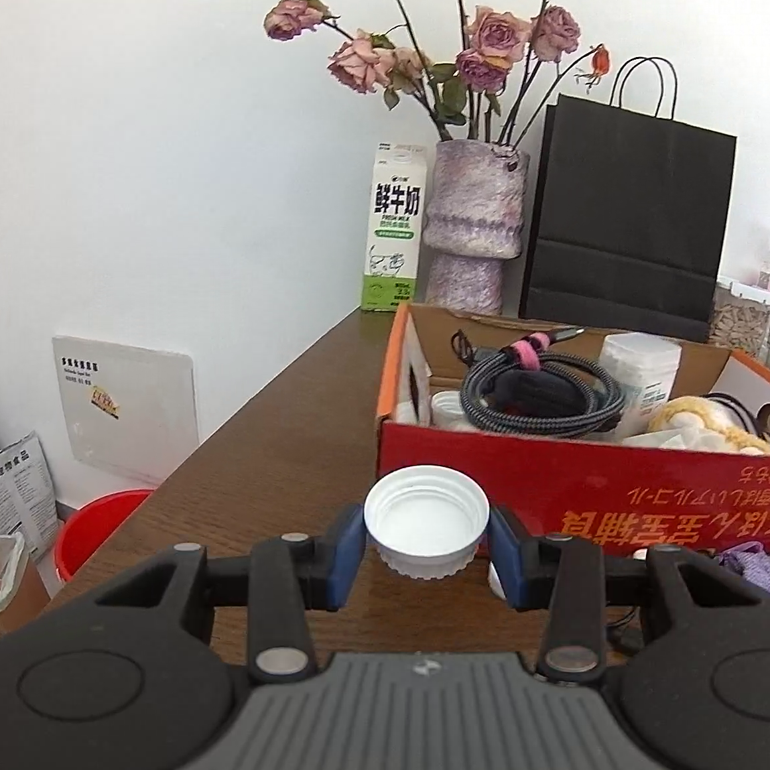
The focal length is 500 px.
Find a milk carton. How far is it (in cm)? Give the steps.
Position in the image: (397, 193)
Opposite edges: (369, 225), (420, 230)
Span in the image = sqrt((420 - 369)^2 + (230 - 225)^2) = 51 px
True span: about 7.0 cm
Distance = focal length * true span / span in the image = 500 * 7.0 / 51 = 68.6 cm
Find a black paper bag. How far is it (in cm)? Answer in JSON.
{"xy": [633, 191], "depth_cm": 56.8}
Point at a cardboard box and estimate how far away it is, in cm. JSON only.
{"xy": [625, 499], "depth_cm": 22.1}
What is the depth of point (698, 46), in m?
0.547
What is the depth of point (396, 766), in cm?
4.1
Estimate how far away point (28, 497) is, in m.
0.987
